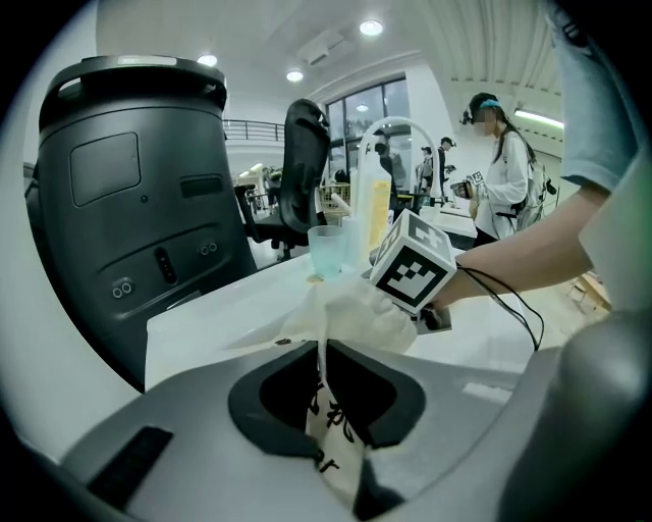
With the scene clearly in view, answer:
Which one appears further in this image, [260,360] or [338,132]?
[338,132]

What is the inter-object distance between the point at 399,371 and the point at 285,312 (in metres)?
0.212

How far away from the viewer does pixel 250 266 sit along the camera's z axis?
1.669ft

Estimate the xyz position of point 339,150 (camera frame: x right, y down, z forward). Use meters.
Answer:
(0.554, -4.131, 4.919)

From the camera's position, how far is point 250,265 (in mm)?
509

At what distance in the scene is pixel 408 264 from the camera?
0.426 feet

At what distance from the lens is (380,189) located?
0.341 metres

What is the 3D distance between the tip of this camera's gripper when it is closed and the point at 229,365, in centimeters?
7.4

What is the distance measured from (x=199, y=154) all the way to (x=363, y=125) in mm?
5913

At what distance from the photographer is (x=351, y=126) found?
14.068 feet

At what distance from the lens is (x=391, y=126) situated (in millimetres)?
3502

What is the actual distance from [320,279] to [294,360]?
250mm

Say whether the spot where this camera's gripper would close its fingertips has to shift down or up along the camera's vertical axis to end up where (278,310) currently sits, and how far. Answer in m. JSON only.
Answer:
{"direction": "down", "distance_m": 0.027}

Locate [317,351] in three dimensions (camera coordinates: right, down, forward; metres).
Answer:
(-0.005, 0.058, 0.093)

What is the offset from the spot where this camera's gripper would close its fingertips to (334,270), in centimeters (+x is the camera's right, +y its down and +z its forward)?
(1.4, -3.5, 22.2)

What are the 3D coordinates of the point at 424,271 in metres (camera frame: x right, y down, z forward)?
(0.091, 0.009, 0.127)

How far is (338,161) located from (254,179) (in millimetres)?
3110

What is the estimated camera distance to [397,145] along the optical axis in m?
3.632

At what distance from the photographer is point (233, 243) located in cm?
42.5

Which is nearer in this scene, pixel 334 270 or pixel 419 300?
pixel 419 300

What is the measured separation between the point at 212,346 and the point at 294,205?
0.773 metres

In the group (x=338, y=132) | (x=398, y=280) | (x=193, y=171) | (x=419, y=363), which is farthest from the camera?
(x=338, y=132)

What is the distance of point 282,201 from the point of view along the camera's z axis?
2.469ft

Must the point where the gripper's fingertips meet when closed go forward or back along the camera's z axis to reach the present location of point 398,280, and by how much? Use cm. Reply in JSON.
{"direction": "forward", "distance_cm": 3.1}

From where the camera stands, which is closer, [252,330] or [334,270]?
[252,330]

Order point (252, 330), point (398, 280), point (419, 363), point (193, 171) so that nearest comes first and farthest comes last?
1. point (419, 363)
2. point (398, 280)
3. point (252, 330)
4. point (193, 171)

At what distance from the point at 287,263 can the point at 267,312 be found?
0.433ft
